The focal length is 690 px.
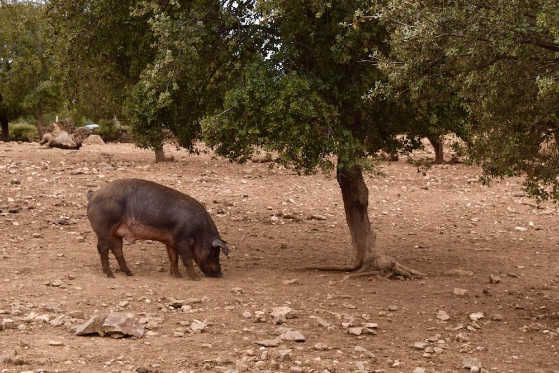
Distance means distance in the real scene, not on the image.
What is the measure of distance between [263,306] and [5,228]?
7747 mm

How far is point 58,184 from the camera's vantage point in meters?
19.8

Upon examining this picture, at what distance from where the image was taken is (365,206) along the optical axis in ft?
43.7

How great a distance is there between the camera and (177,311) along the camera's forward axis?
9406mm

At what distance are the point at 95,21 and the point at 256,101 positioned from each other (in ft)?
12.9

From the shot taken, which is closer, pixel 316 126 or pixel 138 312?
pixel 138 312

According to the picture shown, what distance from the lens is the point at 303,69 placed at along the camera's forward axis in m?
11.8

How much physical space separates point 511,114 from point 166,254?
782 centimetres

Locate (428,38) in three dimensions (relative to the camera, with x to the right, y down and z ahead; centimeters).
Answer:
(179, -178, 823)

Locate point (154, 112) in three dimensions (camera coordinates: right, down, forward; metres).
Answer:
(-2.18, -1.29, 11.99)

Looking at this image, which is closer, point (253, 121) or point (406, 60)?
point (406, 60)

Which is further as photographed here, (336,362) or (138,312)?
(138,312)

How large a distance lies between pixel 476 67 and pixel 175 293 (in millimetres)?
5399

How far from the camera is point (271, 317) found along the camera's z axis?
9.29m

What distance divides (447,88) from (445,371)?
3.78 metres

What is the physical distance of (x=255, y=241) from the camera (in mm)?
15648

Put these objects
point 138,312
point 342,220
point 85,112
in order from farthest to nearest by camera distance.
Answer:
1. point 85,112
2. point 342,220
3. point 138,312

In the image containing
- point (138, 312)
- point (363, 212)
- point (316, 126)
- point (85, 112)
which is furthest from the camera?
point (85, 112)

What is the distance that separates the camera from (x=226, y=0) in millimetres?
11664

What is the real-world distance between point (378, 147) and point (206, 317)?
5.83m

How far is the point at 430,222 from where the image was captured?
18375 millimetres

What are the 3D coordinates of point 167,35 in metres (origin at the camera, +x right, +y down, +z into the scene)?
(-1.70, -2.30, 10.47)

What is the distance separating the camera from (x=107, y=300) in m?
9.65
